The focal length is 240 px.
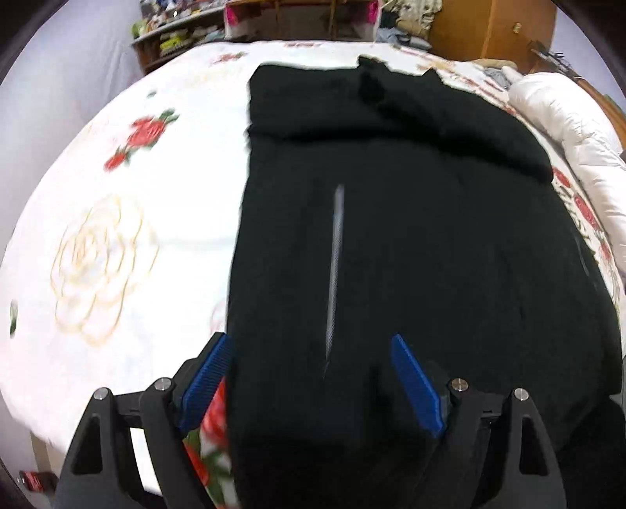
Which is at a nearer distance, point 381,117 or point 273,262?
point 273,262

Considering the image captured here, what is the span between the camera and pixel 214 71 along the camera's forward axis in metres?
0.48

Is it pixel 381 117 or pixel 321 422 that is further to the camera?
pixel 381 117

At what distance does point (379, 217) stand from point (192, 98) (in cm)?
48.6

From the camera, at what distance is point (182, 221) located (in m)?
0.22

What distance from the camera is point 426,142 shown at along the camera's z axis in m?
0.24

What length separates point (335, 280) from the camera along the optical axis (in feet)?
0.54

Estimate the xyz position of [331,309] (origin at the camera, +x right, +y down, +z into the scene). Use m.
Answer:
(0.015, 0.026, 0.155)

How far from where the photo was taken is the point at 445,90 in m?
0.23

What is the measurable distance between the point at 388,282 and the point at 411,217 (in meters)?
0.07

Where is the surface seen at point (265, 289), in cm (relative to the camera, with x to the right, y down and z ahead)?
(-2.9, 1.4, 15.9)

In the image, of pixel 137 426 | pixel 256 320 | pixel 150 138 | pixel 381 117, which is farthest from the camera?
pixel 150 138

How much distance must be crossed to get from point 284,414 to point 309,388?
23mm

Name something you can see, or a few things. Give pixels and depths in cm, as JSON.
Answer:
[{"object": "silver zip", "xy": [335, 266], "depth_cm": 16.8}, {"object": "large black garment", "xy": [411, 243], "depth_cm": 17.4}, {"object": "rose-print bed sheet", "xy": [117, 234], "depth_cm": 21.1}]

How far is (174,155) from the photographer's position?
0.27 metres

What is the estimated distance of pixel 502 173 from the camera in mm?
224

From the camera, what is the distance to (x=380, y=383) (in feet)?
0.43

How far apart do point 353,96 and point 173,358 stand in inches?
13.30
